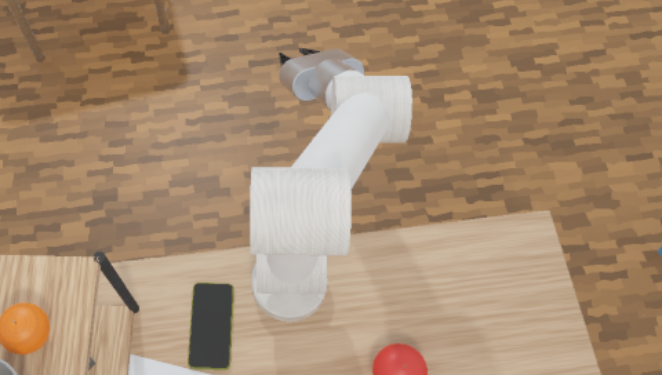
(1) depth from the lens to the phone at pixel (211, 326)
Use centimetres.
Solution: In this image, the depth of the phone at pixel (211, 326) is roughly 114.0 centimeters.
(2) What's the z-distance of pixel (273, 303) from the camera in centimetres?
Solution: The camera depth at pixel (273, 303) is 113.7 centimeters.
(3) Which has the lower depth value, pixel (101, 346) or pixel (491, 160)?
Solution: When pixel (101, 346) and pixel (491, 160) are compared by distance to the camera, the closer is pixel (101, 346).
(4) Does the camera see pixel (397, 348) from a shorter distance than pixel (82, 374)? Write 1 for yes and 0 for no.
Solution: 0
